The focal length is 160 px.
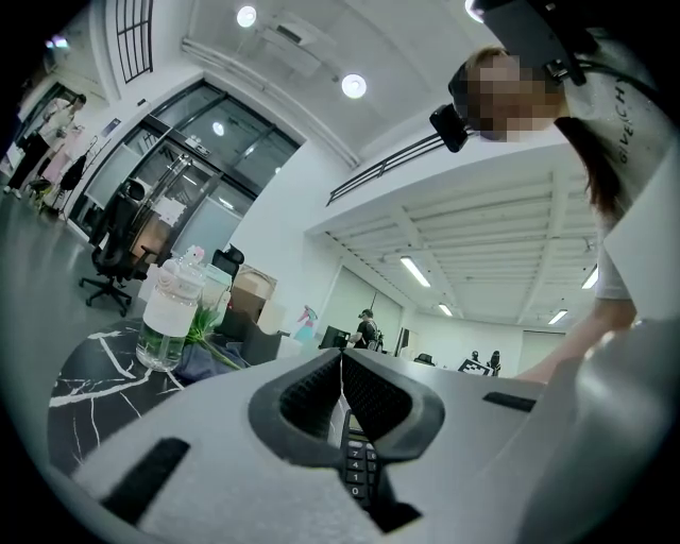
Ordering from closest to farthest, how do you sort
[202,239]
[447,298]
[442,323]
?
1. [202,239]
2. [447,298]
3. [442,323]

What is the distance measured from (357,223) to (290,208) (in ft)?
4.785

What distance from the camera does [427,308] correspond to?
5.498 meters

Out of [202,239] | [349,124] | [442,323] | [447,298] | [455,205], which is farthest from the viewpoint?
[442,323]

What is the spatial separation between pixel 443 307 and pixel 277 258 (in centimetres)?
503.4

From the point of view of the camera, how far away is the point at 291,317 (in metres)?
3.161

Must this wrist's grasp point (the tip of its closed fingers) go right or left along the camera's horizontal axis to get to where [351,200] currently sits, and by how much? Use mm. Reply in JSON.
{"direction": "right", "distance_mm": 167}

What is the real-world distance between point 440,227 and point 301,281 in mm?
2765

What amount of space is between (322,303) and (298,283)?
0.770 m

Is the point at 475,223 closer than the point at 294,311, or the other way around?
the point at 475,223

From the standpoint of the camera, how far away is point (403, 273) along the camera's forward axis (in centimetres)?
402.5

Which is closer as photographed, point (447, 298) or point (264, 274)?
point (264, 274)

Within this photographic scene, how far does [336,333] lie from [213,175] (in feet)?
13.810

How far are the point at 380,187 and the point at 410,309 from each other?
5.129m

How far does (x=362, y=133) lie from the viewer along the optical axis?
317.9 centimetres

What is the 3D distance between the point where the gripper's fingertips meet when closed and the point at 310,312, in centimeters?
52.4

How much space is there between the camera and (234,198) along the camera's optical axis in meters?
2.752

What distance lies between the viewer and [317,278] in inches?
140.96

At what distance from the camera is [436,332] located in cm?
522.9

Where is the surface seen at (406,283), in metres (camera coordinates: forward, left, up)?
(4.506, -1.951, -0.350)

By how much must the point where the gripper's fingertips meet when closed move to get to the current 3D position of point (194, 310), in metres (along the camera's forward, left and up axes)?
(0.101, 0.251, -0.013)

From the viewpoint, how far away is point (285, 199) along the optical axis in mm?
3129

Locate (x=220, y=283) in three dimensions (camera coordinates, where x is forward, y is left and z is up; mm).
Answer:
(363, 312, -31)

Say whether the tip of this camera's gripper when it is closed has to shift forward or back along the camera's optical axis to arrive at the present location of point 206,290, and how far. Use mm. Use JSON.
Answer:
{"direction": "forward", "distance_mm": 223}

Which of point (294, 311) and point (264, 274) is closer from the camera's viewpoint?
point (264, 274)

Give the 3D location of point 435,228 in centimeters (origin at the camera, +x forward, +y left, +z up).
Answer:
(222.8, -146.9, 65.5)

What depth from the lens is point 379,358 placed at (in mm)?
89
